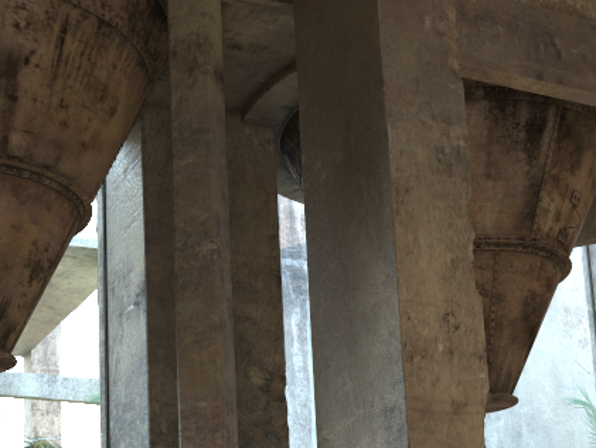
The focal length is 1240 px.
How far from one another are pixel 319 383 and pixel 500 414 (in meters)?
51.6

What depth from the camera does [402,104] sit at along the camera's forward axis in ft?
26.7

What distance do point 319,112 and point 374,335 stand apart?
182 centimetres

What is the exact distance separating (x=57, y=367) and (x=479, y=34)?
1799 inches

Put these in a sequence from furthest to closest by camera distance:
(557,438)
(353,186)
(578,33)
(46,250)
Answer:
(557,438)
(578,33)
(46,250)
(353,186)

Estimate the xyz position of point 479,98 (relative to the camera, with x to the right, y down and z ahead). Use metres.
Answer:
(1.52, -1.03, 10.91)

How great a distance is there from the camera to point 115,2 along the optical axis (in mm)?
9443

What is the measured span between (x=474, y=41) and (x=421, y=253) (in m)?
2.65

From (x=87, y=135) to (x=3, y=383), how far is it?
39305 millimetres

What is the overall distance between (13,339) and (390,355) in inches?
126

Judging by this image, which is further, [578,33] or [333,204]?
[578,33]

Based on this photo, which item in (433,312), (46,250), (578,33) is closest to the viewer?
(433,312)

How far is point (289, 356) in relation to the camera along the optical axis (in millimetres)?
49936

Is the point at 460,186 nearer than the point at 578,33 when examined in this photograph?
Yes

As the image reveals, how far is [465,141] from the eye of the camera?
8.29 m

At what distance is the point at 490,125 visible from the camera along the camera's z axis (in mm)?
10936

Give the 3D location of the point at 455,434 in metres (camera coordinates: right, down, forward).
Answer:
(0.95, 1.26, 7.45)

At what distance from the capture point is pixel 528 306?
11.2 meters

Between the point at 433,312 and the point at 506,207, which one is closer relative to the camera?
the point at 433,312

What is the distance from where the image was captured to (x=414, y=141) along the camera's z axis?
8.08 meters

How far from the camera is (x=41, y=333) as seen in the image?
52919 mm

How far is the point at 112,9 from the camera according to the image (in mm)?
9432

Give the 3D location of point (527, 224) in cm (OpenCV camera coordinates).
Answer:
(200, 2, 1110)
